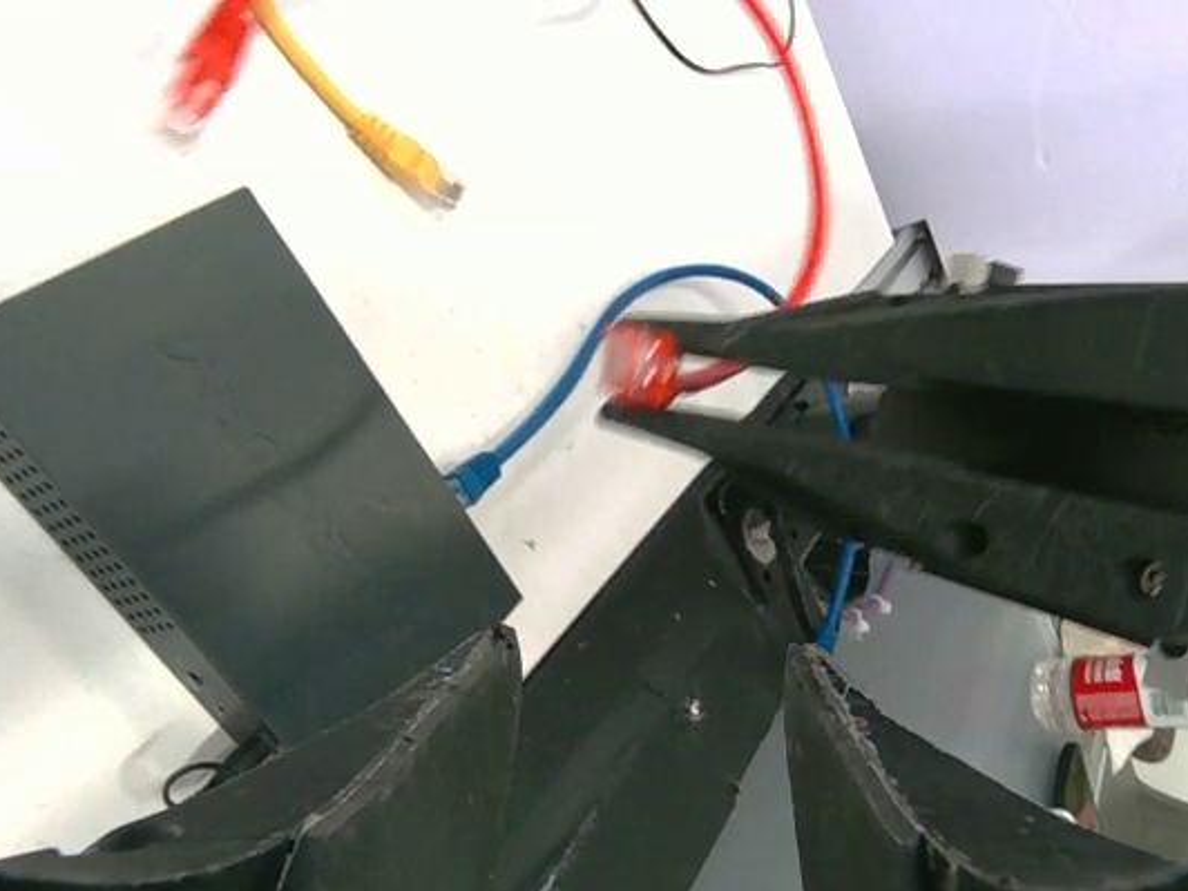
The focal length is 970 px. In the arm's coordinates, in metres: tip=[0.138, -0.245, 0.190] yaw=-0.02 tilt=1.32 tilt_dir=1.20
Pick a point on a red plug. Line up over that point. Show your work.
Red plug: pixel (642, 351)
Where the gripper would land: (113, 710)
Gap right in the image ~ 0.022 m
Gap up in the image ~ 0.065 m
Image right, in the arm's axes = (cos(yaw), sin(yaw)) = (cos(-0.02), sin(-0.02)) = (1.000, -0.020)
Image up, in the arm's axes = (-sin(yaw), cos(yaw)) = (0.020, 1.000)
Move = gap right * image right + gap up * image up = 0.022 * (1.000, -0.020) + 0.065 * (0.020, 1.000) = (0.023, 0.065) m
Target = tip + move = (0.138, -0.245) + (0.023, 0.065) = (0.161, -0.180) m
Length of the move = sqrt(0.023**2 + 0.065**2) = 0.069 m
Lined up to begin with (within 0.02 m)? 0.069 >= 0.02, so no
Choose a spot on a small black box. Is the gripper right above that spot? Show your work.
Small black box: pixel (161, 396)
Where the gripper would land: (113, 710)
Gap right in the image ~ -0.012 m, after correcting for the viewing angle (in raw pixels, the point is right of the landing spot)
Gap up in the image ~ 0.080 m
Image right, in the arm's axes = (cos(yaw), sin(yaw)) = (cos(-0.02), sin(-0.02)) = (1.000, -0.020)
Image up, in the arm's axes = (-sin(yaw), cos(yaw)) = (0.020, 1.000)
Move = gap right * image right + gap up * image up = -0.012 * (1.000, -0.020) + 0.080 * (0.020, 1.000) = (-0.010, 0.080) m
Target = tip + move = (0.138, -0.245) + (-0.010, 0.080) = (0.128, -0.165) m
Length of the move = sqrt((-0.010)**2 + 0.080**2) = 0.081 m
Lined up (within 0.02 m)? 0.081 >= 0.02, so no
